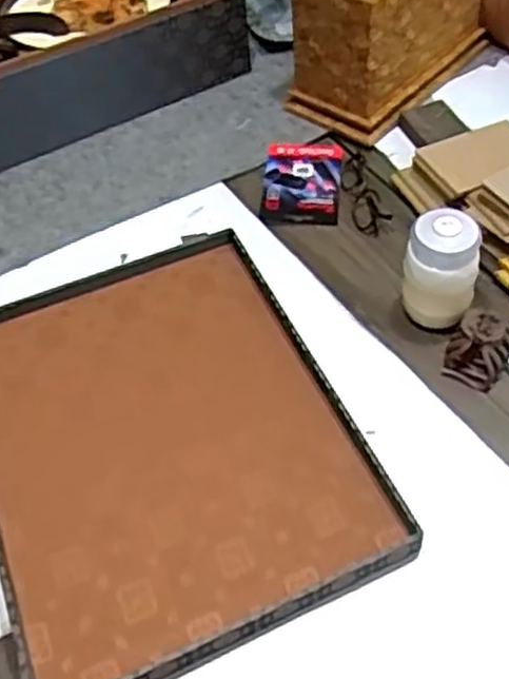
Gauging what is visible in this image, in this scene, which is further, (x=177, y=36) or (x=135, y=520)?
(x=177, y=36)

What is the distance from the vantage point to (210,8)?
1119mm

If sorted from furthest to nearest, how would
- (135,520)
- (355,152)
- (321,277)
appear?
(355,152)
(321,277)
(135,520)

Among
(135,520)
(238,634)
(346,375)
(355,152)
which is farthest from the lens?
(355,152)

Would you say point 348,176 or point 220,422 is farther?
point 348,176

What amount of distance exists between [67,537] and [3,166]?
1.830 ft

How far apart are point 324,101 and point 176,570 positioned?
0.705 m

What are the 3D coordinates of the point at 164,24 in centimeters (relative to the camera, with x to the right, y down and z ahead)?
(-12.6, -44.2, 109.5)

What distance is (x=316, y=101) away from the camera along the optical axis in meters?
1.143

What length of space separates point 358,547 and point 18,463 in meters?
0.350

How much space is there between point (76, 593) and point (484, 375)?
0.455 m

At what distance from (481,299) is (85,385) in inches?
17.45

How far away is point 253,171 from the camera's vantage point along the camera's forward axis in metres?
1.088

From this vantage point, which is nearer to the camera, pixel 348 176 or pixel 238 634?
pixel 238 634

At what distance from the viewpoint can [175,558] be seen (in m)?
0.728

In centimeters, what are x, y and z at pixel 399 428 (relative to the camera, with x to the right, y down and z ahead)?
(14.8, 9.0, 81.1)

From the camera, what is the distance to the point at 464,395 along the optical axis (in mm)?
845

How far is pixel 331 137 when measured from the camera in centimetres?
114.0

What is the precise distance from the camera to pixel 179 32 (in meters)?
1.115

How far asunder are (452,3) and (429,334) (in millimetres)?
563

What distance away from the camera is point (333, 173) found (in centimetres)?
107.6

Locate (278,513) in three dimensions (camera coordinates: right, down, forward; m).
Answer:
(0.023, 0.162, 0.752)

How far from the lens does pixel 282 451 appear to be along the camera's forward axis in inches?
31.58
